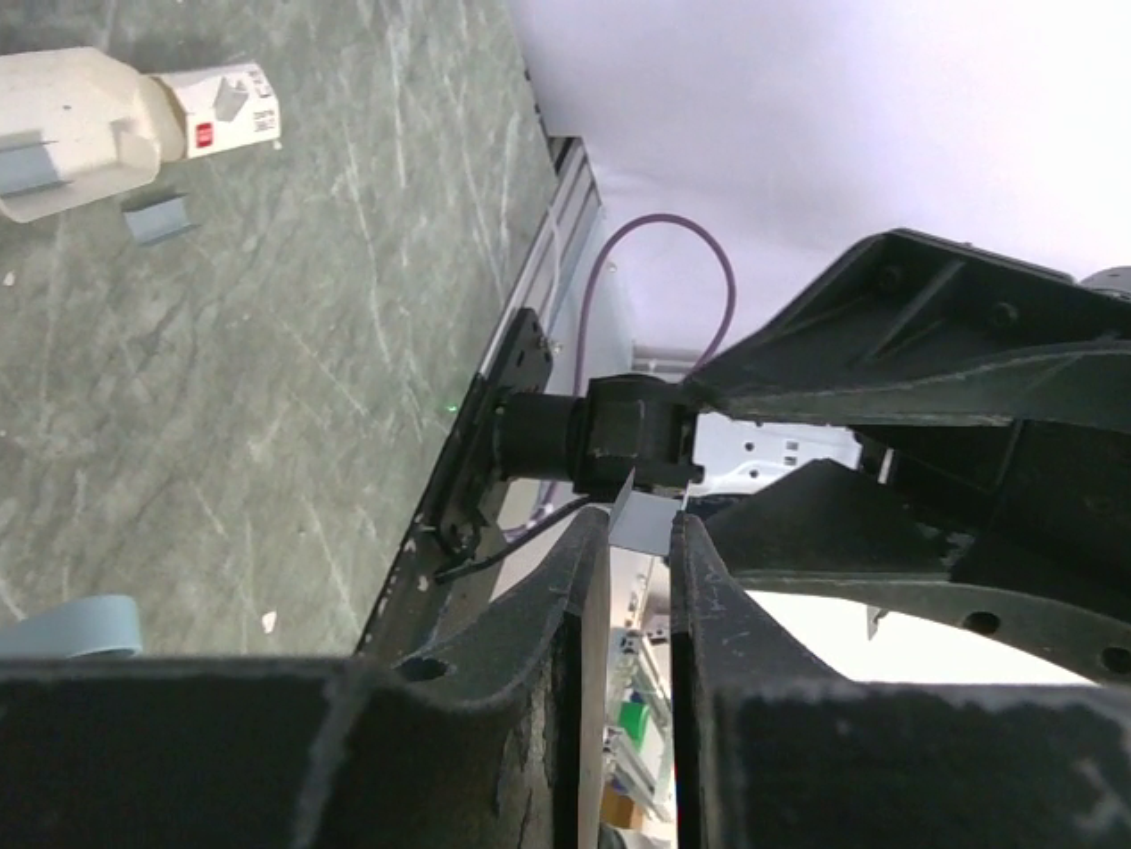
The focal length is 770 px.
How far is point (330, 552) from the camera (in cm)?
39.9
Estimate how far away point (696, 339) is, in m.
0.89
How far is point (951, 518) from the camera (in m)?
0.20
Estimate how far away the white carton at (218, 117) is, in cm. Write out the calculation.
Physical size: about 2.9 cm
Endpoints: (211, 67), (223, 150)
Apparent size = sqrt((223 - 211)^2 + (150 - 67)^2) = 84 px
Distance = focal length * physical size / apparent size = 770 * 2.9 / 84 = 26.6 cm
